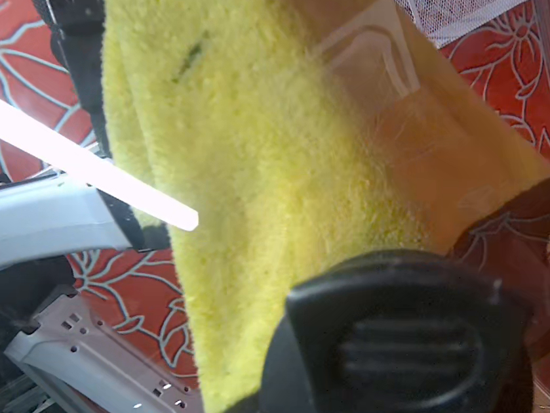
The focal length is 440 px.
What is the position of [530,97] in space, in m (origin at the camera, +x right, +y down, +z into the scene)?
(0.497, -0.206, 0.787)

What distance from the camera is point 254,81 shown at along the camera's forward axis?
95 mm

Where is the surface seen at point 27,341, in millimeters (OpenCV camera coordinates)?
(-217, 119, 480)

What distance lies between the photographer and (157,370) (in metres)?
0.52

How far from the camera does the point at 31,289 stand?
0.47 meters

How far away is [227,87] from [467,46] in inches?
31.25

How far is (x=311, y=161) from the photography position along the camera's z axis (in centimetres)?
9.0

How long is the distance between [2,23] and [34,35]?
0.112ft

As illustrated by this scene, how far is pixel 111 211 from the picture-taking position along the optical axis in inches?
16.17

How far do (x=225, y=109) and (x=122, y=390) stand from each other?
47.7 cm

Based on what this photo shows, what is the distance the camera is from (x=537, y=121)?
79.9cm

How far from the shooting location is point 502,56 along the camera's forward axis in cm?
76.5

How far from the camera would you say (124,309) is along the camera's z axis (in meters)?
0.83

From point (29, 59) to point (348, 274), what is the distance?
0.75 metres
